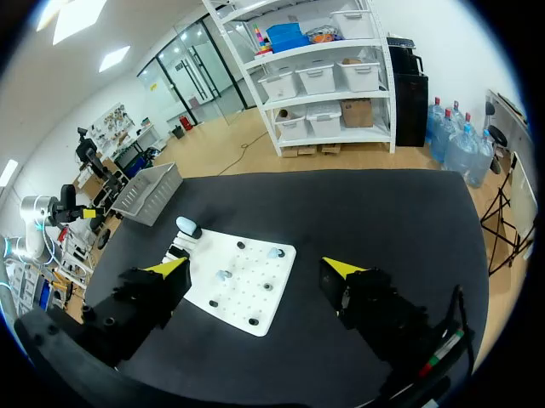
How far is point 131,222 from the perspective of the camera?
1.934 ft

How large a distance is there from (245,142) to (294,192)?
83.38 inches

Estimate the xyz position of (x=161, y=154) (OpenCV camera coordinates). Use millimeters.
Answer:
(-2384, -1051, 3739)

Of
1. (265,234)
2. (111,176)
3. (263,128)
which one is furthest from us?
(263,128)

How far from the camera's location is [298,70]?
1.11 m

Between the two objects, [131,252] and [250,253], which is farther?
[131,252]

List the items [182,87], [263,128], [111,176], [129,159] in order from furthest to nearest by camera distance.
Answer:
[182,87]
[129,159]
[263,128]
[111,176]

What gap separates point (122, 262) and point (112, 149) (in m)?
3.85

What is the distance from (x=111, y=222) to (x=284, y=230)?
3928 mm

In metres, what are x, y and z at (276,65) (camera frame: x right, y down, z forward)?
(0.151, -1.345, 1.461)

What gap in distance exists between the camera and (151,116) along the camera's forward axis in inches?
142.32

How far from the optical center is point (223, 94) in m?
3.22

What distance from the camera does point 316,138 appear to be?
151.1 centimetres

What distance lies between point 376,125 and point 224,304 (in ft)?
5.91

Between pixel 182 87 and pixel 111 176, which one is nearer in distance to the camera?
pixel 111 176

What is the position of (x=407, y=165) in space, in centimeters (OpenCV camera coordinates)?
(121.5, -27.4, 111.6)

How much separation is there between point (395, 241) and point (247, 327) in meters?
0.27

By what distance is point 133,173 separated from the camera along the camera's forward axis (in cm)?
298.7

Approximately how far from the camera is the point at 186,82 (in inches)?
125.39

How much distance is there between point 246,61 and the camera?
1.22 meters

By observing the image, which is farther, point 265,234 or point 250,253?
point 265,234

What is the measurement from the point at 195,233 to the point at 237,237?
0.305 feet

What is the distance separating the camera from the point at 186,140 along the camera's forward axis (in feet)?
11.55
